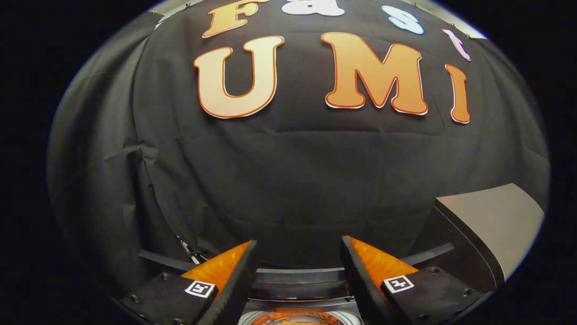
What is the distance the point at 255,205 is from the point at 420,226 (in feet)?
2.496

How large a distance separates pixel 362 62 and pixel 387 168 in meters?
0.423

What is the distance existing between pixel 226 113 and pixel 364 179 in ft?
1.781

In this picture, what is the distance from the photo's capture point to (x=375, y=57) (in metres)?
0.418

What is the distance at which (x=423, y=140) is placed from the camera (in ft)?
1.587

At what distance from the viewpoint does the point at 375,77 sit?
444 mm

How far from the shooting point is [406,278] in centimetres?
5.4

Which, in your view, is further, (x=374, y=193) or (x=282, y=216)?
(x=282, y=216)

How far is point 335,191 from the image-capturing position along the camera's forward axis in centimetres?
59.0

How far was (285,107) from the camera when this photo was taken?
0.521 meters

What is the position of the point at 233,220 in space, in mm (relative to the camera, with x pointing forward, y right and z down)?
(704, -249, 288)

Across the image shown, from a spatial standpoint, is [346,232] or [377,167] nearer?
[377,167]

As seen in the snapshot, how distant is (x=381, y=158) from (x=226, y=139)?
0.543 meters

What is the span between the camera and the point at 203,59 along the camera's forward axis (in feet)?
1.613

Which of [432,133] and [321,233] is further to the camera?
[321,233]

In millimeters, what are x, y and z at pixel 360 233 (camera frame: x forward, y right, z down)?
(634, 305, 343)

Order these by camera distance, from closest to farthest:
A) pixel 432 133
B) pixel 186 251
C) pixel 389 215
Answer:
pixel 432 133 < pixel 389 215 < pixel 186 251

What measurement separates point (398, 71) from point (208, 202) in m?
0.964

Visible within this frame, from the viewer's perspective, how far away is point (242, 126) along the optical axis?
565 mm

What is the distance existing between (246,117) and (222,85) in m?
0.170

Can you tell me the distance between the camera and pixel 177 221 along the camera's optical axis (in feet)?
2.131

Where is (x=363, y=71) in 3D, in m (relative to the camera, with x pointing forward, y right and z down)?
(0.443, 0.229, -0.340)

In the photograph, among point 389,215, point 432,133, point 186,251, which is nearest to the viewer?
point 432,133
